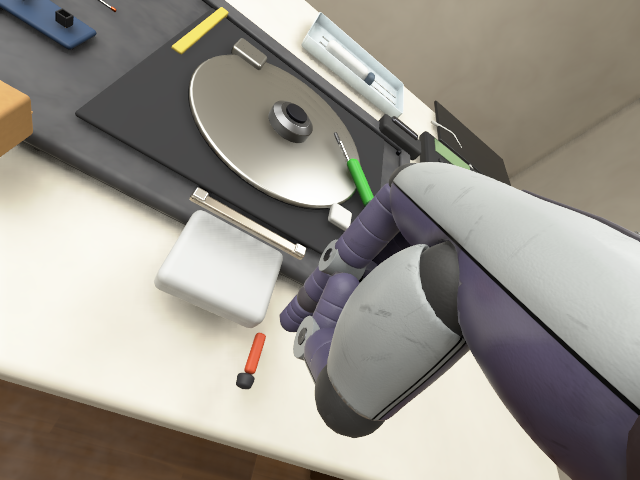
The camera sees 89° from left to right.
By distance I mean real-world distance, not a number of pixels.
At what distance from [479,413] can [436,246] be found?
645 millimetres

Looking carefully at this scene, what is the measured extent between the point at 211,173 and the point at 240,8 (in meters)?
0.582

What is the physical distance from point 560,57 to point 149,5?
2.690m

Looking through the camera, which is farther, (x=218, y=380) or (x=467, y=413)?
(x=467, y=413)

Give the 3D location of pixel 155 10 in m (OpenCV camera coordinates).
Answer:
(-0.284, -0.396, 0.565)

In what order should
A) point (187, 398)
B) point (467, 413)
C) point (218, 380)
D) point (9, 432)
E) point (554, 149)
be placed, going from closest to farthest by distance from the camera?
point (187, 398), point (218, 380), point (467, 413), point (9, 432), point (554, 149)

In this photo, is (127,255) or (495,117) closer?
(127,255)

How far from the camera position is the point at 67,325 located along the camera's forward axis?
317 millimetres

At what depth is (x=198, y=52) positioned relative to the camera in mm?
560

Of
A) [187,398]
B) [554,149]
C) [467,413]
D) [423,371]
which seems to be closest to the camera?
[423,371]

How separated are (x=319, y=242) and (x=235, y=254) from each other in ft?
0.548

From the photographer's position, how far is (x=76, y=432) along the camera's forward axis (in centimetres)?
82.4

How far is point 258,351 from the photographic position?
354 mm

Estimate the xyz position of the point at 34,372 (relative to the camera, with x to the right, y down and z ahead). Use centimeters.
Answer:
(-25.3, 11.7, 29.0)

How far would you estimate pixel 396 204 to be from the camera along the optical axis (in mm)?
115

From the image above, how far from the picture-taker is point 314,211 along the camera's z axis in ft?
1.753

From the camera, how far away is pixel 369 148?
0.739 m

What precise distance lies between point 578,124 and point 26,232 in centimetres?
331.3

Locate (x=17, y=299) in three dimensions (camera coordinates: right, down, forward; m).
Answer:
(-0.283, 0.056, 0.306)

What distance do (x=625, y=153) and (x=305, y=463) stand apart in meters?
2.910

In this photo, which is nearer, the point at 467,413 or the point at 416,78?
the point at 467,413

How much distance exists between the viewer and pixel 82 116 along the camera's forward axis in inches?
15.19

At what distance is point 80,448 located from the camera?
81.4 centimetres
